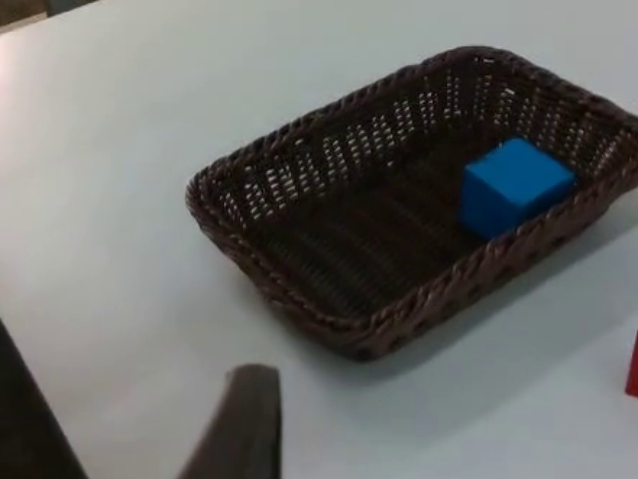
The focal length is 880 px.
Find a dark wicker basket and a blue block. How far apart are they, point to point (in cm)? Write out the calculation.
Dark wicker basket: pixel (334, 209), depth ≈ 65.5 cm
Blue block: pixel (515, 183), depth ≈ 57.5 cm
Gap in the image plane ≈ 11.1 cm
Depth gap = 65.5 − 57.5 = 8.0 cm
Distance = √(gap in the image plane² + depth gap²) = √(11.1² + 8.0²) = 13.7 cm
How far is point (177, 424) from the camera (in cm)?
53.2
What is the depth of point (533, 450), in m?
0.495
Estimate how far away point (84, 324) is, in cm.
60.3
